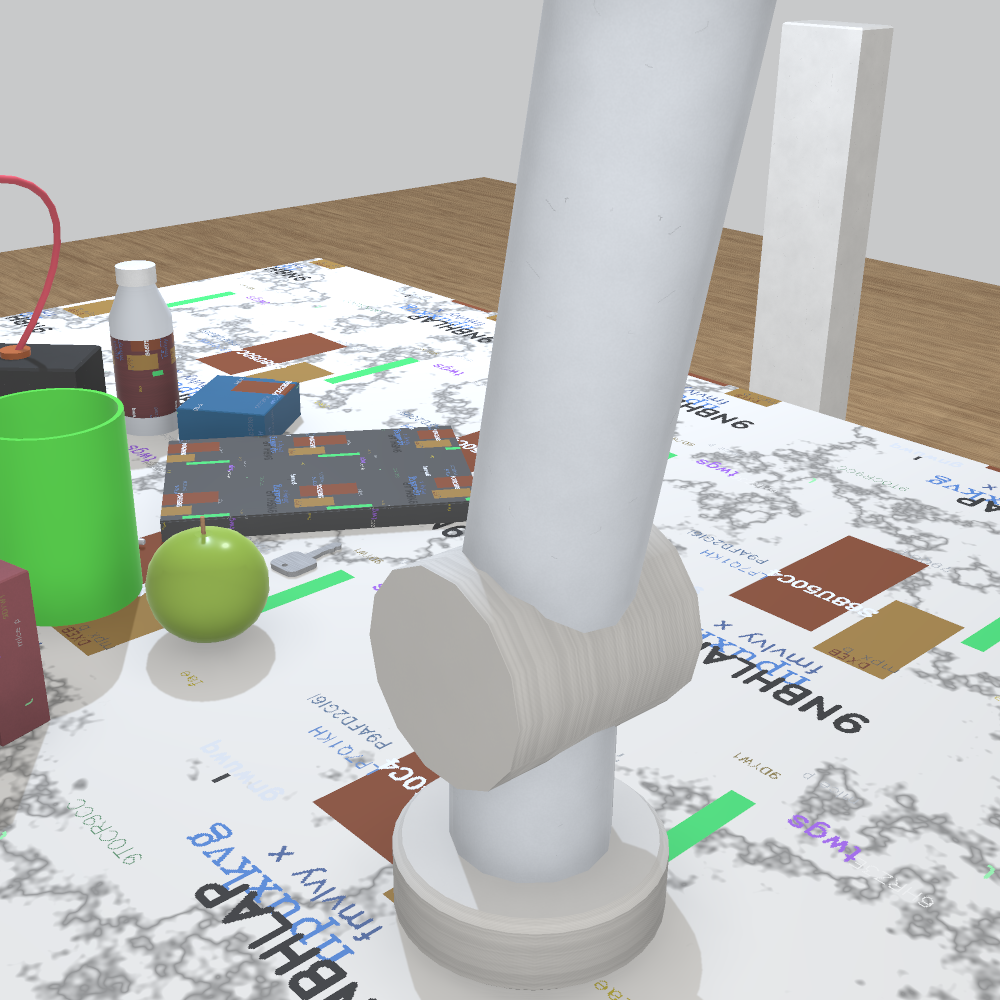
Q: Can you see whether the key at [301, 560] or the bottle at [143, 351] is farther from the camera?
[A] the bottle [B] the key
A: A
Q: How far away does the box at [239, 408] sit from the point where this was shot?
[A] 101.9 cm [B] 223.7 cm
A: A
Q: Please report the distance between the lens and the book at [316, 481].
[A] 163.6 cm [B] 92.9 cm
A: B
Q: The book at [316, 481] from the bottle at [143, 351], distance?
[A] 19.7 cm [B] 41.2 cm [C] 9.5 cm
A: A
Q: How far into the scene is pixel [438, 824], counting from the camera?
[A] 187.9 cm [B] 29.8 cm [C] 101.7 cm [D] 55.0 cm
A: D
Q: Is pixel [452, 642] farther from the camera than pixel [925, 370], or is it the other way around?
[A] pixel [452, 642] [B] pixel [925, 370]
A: B
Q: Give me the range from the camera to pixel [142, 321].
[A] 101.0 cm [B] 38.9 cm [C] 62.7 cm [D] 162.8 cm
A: A
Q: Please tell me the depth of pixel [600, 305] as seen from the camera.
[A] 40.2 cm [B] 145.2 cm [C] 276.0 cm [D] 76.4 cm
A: A
